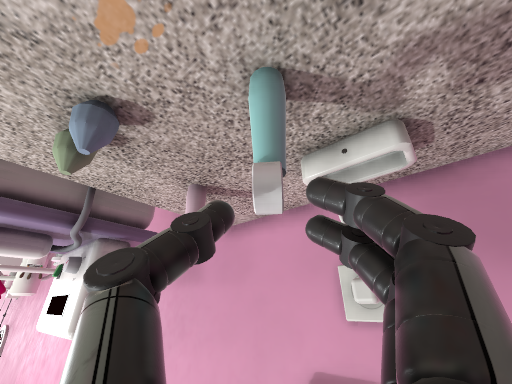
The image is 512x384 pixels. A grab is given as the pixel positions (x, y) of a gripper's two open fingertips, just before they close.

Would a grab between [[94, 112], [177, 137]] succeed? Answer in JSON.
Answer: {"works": false, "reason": "finger_hits_object"}

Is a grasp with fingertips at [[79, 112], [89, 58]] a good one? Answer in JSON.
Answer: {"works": false, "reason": "finger_hits_object"}

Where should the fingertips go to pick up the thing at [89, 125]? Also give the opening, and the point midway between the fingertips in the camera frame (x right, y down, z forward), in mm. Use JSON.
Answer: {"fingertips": [[60, 114], [123, 130]], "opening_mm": 53, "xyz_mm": [-161, -68, 224]}

